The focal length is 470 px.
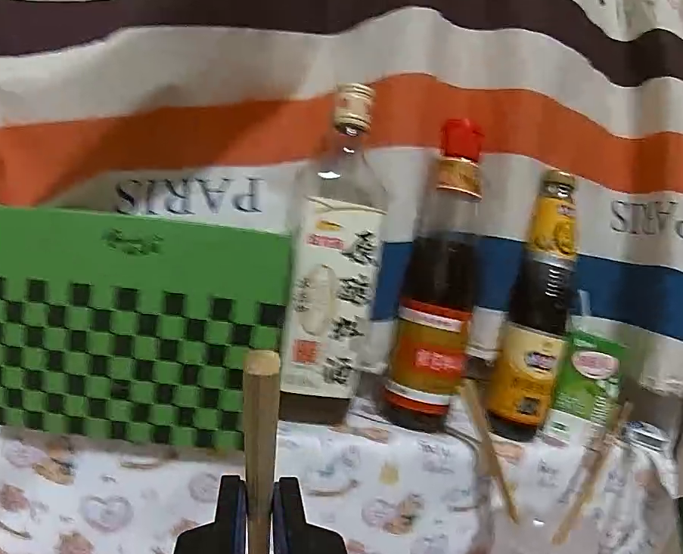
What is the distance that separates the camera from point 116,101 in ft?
0.92

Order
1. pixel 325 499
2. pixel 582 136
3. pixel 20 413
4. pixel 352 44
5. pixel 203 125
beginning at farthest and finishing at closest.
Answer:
pixel 582 136
pixel 352 44
pixel 203 125
pixel 325 499
pixel 20 413

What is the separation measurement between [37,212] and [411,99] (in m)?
0.29

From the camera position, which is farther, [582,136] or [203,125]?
[582,136]

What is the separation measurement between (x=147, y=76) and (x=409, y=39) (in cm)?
21.4

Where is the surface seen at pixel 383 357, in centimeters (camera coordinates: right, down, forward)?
(3.6, 6.7, 38.9)

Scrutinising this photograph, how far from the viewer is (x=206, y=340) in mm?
249

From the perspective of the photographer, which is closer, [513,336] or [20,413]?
[20,413]

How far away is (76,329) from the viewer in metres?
0.22

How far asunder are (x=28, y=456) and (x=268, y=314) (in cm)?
18.7

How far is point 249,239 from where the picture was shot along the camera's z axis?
25.2 cm

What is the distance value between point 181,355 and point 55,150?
180mm

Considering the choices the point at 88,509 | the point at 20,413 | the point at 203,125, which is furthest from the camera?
the point at 203,125

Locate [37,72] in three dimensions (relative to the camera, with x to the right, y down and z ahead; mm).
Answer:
(-204, -161, 260)

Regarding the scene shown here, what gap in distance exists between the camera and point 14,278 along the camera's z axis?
0.689 ft

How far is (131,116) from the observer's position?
0.29m

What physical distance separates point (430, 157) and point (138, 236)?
246 mm

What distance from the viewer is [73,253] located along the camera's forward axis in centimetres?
22.1

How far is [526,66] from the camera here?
15.09 inches

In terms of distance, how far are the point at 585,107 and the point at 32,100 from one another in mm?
493

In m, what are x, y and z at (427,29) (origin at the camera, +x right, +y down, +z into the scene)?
(0.083, -0.219, 0.364)

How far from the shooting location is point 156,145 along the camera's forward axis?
13.14 inches

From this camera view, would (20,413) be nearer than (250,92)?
Yes
